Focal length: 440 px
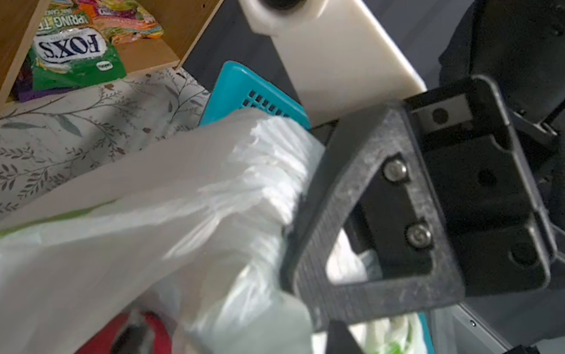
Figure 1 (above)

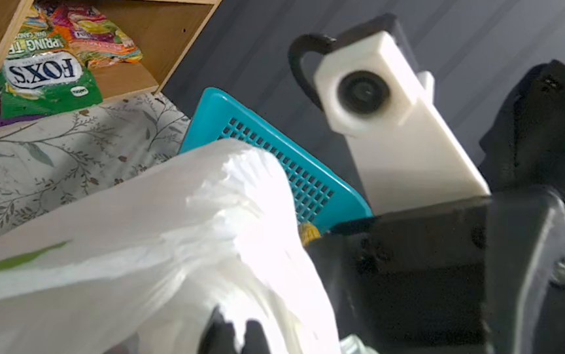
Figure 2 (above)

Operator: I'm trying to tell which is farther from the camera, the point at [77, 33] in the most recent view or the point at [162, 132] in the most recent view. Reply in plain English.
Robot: Probably the point at [162, 132] in the most recent view.
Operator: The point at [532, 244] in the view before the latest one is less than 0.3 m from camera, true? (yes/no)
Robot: yes
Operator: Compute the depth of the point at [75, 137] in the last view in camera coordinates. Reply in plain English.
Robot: Roughly 0.468 m from the viewpoint.
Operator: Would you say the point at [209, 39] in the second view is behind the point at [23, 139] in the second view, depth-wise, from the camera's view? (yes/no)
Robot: yes
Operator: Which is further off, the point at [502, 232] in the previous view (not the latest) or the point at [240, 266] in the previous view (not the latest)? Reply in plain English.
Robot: The more distant is the point at [502, 232] in the previous view (not the latest).
